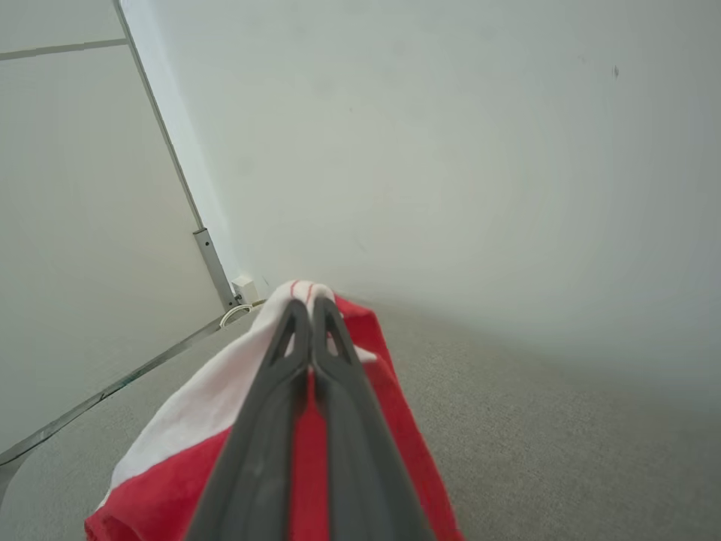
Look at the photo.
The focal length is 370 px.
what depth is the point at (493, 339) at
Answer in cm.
35.9
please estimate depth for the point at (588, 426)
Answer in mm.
253
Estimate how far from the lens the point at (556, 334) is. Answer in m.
0.339
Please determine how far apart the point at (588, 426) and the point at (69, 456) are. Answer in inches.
16.3
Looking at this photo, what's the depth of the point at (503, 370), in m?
0.307
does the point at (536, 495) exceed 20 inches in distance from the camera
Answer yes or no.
no
